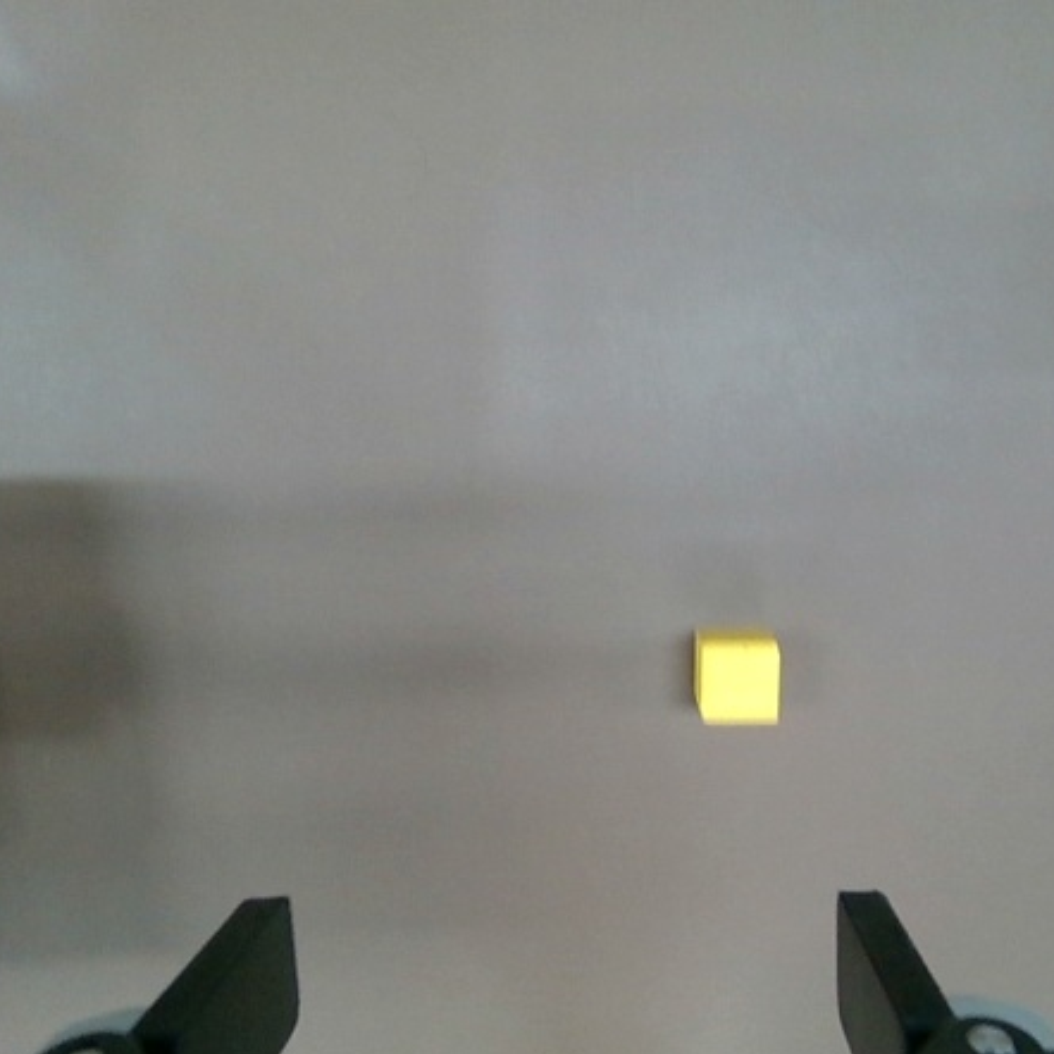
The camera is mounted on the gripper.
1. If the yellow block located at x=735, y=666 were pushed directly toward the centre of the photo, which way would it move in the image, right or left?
Left
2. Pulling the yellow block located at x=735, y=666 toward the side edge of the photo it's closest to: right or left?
Right
